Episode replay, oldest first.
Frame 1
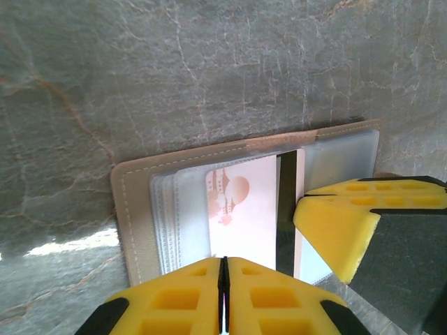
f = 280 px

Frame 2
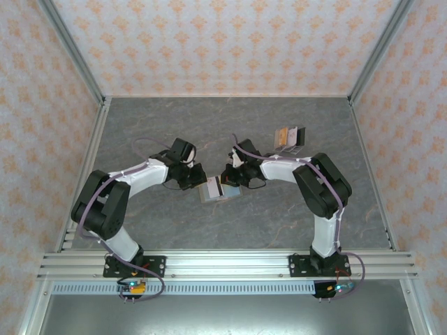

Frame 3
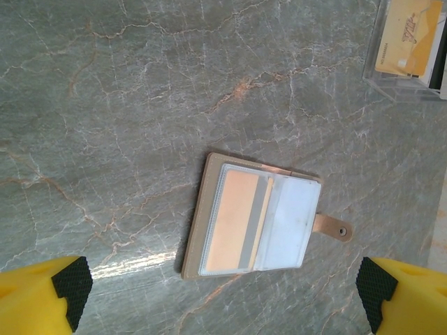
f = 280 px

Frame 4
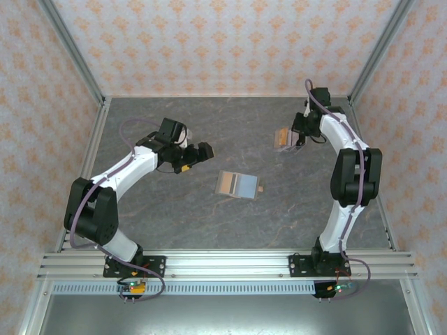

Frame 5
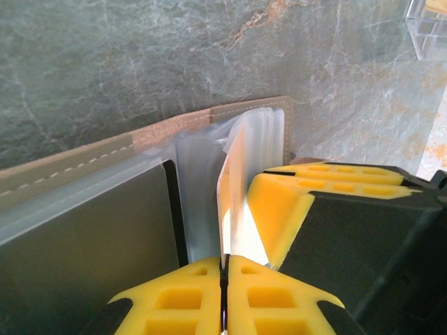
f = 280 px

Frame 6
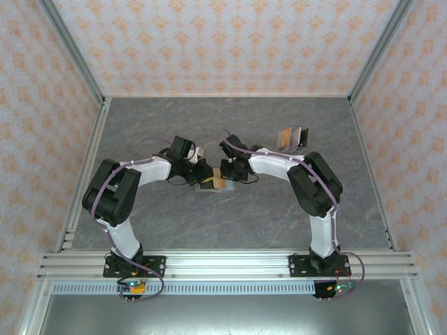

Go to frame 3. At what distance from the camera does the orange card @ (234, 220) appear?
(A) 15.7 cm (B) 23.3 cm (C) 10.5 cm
(B)
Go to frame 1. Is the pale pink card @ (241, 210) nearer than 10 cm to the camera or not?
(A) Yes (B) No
(B)
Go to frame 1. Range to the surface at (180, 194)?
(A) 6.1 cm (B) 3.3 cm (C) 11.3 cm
(C)
